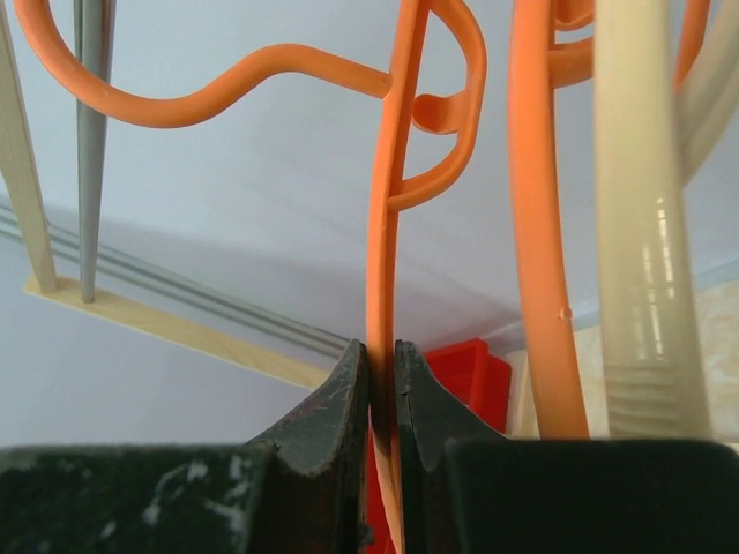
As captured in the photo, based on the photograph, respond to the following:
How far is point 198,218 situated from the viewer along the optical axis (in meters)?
0.697

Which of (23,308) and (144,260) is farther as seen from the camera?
(144,260)

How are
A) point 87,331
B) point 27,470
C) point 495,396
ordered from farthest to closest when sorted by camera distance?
point 87,331 → point 495,396 → point 27,470

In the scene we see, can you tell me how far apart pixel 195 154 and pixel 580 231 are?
0.452m

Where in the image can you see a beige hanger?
[641, 231]

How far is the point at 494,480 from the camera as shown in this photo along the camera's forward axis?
3.2cm

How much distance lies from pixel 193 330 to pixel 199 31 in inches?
10.80

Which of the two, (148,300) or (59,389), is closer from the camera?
(59,389)

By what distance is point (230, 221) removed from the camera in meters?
0.686

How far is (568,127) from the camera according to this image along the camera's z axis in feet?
1.475

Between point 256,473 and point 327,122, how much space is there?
1.627ft

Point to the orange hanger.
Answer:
(382,208)

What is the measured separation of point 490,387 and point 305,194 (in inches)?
14.80

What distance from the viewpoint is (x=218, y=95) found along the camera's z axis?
0.421 feet

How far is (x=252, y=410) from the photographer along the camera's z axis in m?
0.847

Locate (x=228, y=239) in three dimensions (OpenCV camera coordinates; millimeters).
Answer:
(-200, -53, 726)

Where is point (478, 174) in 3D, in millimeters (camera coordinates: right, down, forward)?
(115, -107, 518)

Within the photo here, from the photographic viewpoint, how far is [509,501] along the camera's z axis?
3.1cm

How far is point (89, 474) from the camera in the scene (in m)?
0.033
